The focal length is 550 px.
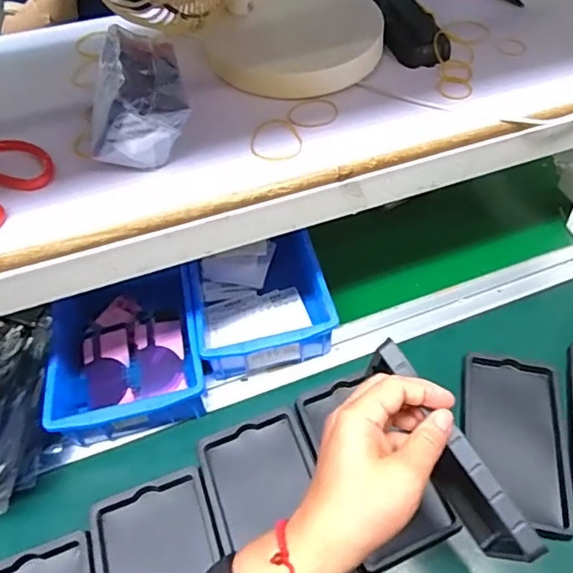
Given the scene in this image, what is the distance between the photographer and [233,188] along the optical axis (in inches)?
16.13

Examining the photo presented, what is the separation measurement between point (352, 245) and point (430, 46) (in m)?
0.269

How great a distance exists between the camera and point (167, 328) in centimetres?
57.8

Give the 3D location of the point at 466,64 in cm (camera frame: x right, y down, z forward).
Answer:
(16.7, -20.5, 47.9)

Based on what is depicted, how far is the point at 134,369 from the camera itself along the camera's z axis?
548mm

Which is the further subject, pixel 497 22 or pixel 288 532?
pixel 497 22

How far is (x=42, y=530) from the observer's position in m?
0.511

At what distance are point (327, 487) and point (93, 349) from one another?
0.323 metres

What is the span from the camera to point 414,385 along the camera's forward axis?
35.7 centimetres

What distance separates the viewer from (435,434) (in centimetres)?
34.0

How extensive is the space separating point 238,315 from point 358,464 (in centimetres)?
29.4

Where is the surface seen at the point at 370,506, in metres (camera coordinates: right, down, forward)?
(0.048, 0.122, 0.314)

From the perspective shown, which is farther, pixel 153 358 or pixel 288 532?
pixel 153 358

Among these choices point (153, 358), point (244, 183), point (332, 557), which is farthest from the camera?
point (153, 358)

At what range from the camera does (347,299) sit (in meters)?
0.623

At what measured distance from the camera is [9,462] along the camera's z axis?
47.9cm

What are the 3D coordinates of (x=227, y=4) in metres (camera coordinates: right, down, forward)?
(-0.054, -0.261, 0.492)

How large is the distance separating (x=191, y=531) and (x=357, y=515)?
24.1 cm

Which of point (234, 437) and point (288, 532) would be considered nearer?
point (288, 532)

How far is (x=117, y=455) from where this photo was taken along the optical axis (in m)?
0.533

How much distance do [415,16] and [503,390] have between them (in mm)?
378

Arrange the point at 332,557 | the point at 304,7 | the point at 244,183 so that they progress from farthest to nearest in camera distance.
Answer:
the point at 304,7 > the point at 244,183 > the point at 332,557

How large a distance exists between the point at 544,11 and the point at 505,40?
0.070m
